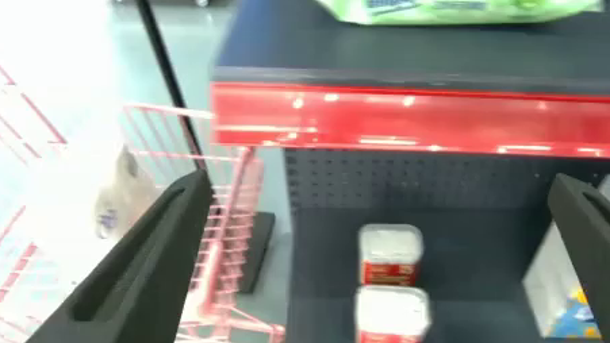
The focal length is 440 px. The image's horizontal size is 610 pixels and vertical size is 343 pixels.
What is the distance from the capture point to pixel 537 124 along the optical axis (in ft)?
0.865

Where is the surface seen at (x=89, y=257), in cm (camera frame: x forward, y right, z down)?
(46.8, -21.8, 8.9)

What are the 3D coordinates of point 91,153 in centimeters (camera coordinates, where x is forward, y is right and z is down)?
(47.4, -21.5, -1.7)

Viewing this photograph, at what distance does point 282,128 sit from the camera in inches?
10.93

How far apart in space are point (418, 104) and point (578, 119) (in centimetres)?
10.0

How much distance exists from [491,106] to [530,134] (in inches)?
1.22

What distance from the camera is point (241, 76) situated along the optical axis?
0.276 metres

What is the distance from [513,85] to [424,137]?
0.202 feet

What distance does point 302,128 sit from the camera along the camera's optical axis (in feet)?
0.906

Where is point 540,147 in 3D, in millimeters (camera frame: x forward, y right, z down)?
(268, 148, -15)

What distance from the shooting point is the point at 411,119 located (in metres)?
0.269

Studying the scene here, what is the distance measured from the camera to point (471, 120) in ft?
0.878

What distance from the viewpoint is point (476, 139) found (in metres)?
0.270

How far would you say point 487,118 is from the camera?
26.6cm

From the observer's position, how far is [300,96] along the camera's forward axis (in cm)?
27.4
